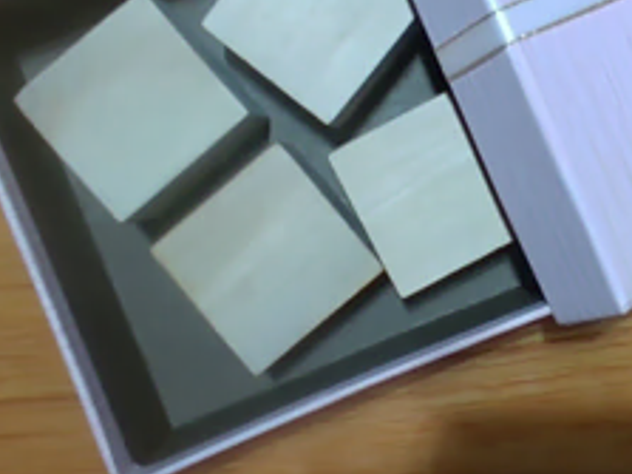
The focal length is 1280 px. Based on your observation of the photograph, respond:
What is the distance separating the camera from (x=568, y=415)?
0.423 metres

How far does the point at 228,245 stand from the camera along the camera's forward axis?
381mm

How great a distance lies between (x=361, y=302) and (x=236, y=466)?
0.230ft

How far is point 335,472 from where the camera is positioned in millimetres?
430

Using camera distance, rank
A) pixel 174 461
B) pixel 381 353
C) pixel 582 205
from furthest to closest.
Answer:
pixel 381 353 > pixel 174 461 > pixel 582 205

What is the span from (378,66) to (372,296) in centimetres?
8.2

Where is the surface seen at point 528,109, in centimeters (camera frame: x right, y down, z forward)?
(5.4, -3.2, 32.2)

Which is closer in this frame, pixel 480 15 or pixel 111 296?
pixel 480 15

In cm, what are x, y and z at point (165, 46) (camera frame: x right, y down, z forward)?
(-4.4, -5.5, 37.7)

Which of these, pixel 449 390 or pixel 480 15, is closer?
pixel 480 15

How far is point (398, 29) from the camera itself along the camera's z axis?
37.2cm

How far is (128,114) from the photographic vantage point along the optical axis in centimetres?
37.9

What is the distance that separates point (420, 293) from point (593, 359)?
0.203 feet

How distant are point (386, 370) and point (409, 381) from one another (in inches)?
2.71

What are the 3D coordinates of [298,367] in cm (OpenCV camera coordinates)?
(-0.5, 4.3, 42.2)

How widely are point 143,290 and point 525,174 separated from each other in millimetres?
150

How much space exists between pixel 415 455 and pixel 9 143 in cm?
16.4

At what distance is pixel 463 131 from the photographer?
0.370m

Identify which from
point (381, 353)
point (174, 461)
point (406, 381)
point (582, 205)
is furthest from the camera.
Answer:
point (406, 381)

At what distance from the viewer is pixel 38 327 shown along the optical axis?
43.8 cm

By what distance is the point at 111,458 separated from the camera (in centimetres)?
36.0

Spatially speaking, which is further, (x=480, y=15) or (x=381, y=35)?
(x=381, y=35)

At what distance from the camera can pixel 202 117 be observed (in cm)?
37.7
